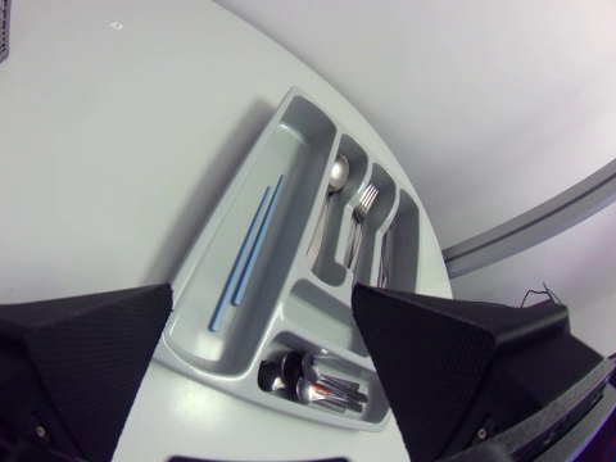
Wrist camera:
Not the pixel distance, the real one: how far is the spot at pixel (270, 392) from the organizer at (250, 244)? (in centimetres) 14.7 centimetres
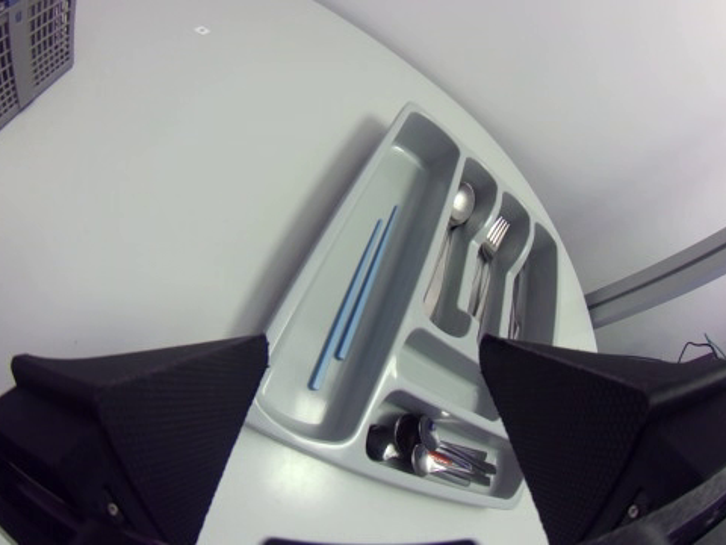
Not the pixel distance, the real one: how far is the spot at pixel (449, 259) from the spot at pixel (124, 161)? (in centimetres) 33.7 centimetres
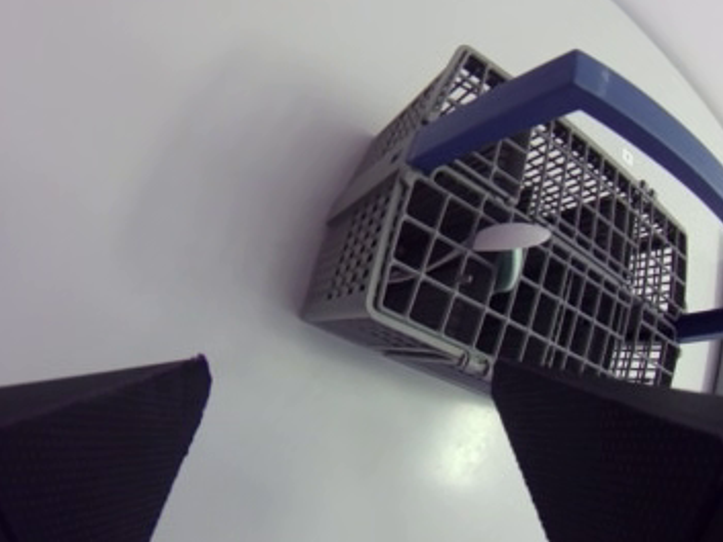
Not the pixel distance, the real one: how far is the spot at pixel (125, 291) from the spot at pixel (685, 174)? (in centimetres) 27.9 centimetres
